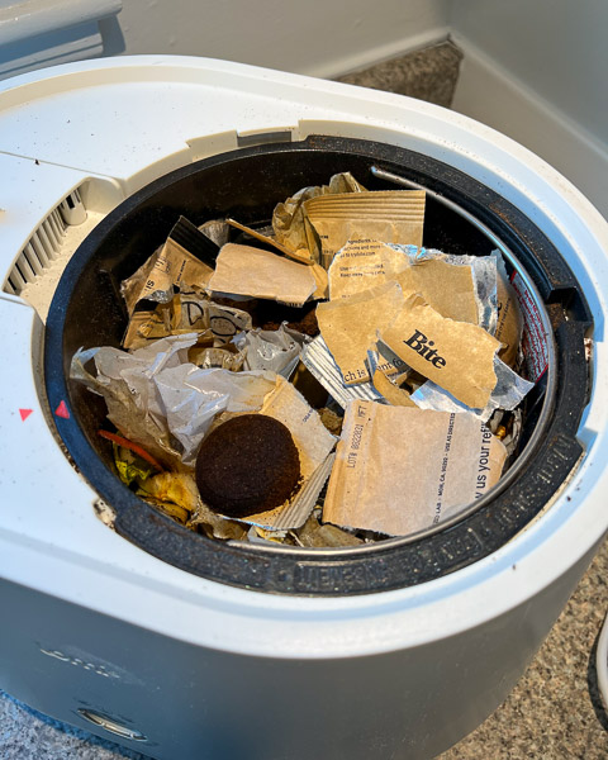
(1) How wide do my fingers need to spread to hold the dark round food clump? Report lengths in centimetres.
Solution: The physical width of the dark round food clump comes out to 4.4 cm.
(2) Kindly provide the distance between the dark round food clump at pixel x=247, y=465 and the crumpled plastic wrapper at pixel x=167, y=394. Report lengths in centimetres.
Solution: The segment joining the dark round food clump at pixel x=247, y=465 and the crumpled plastic wrapper at pixel x=167, y=394 has a length of 5.0 cm.
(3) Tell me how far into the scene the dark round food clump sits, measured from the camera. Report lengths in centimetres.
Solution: In this image, the depth of the dark round food clump is roughly 45.8 cm.
